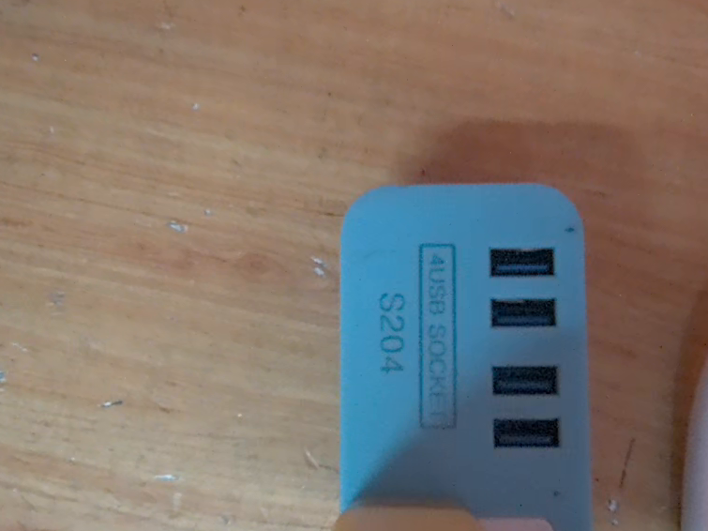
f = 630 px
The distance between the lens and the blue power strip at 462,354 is 119 millimetres.
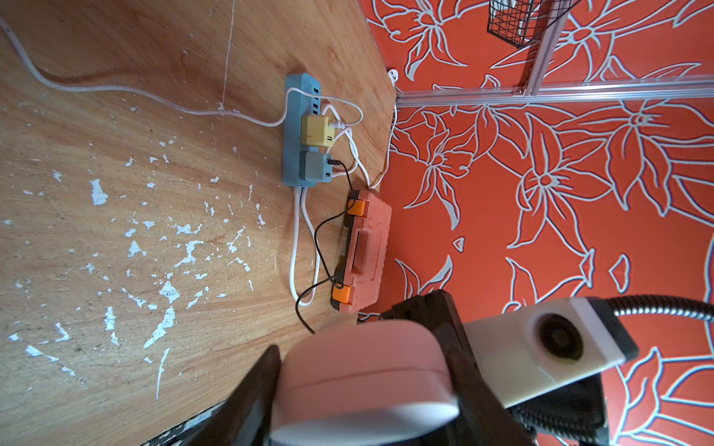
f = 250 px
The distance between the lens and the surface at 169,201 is 255 millimetres.
